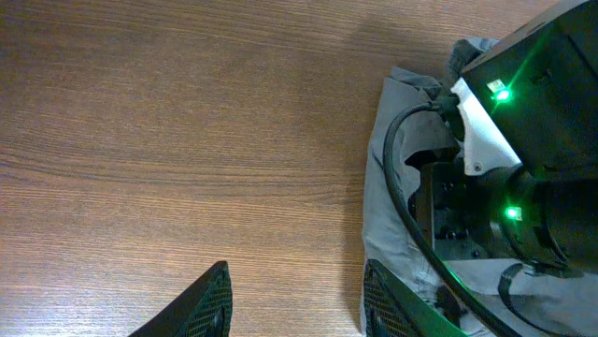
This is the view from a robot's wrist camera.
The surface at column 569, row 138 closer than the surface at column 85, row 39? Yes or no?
Yes.
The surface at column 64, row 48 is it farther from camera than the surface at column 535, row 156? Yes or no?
Yes.
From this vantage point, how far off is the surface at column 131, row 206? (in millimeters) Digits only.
304
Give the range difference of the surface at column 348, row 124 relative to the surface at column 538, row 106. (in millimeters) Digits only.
218
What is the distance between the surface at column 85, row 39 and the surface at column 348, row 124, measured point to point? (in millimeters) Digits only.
295
